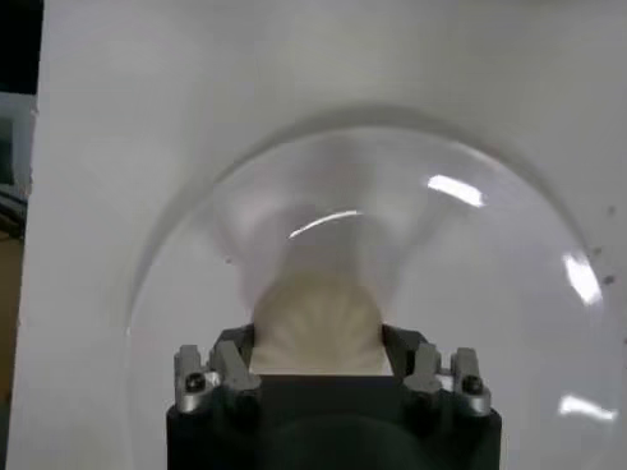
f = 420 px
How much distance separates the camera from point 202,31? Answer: 27.5 centimeters
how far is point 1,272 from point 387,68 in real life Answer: 101.2 centimeters
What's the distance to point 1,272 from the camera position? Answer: 92.9 centimeters
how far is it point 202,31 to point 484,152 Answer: 20.5 centimeters
